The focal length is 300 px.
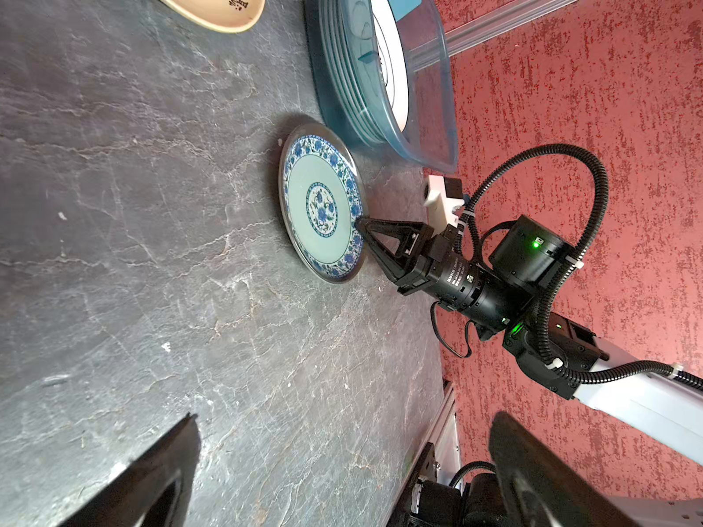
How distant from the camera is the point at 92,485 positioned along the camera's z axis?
139 millimetres

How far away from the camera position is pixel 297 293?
27.5cm

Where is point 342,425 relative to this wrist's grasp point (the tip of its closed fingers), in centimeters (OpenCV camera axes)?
(-0.7, 11.3, 22.7)

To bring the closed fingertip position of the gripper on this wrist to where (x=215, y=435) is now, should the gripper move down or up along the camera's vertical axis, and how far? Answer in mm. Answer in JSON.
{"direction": "down", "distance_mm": 56}

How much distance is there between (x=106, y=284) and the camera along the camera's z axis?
14.9 centimetres

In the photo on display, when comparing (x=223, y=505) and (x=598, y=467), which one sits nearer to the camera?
(x=223, y=505)

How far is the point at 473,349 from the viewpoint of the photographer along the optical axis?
70.6 cm

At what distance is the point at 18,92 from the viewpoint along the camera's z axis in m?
0.13

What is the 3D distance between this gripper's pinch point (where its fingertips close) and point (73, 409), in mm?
134

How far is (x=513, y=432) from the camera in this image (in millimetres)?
84

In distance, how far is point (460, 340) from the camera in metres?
0.72

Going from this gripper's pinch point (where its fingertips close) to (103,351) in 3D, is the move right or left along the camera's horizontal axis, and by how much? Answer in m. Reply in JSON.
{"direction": "left", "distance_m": 0.122}

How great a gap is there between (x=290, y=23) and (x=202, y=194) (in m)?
0.21

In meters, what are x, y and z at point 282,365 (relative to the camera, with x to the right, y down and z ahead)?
(-0.059, 0.081, 0.252)

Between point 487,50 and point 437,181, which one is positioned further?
point 487,50

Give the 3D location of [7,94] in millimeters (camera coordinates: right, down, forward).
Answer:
(-148, -68, 123)

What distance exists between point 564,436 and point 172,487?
792mm

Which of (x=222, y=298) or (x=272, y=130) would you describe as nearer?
(x=222, y=298)

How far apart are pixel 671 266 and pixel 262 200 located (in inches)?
27.42

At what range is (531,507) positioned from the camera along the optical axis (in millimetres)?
81

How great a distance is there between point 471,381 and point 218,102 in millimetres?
731

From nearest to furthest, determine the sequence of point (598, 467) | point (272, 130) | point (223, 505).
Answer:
point (223, 505), point (272, 130), point (598, 467)

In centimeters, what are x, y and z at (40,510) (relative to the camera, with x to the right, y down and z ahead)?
(-13.2, 9.8, 12.4)

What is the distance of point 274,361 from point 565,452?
0.71 m

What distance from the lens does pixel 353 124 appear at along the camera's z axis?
33.3 centimetres

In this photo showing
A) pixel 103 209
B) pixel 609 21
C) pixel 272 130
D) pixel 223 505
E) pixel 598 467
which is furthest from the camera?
pixel 598 467

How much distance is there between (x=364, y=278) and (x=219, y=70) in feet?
0.84
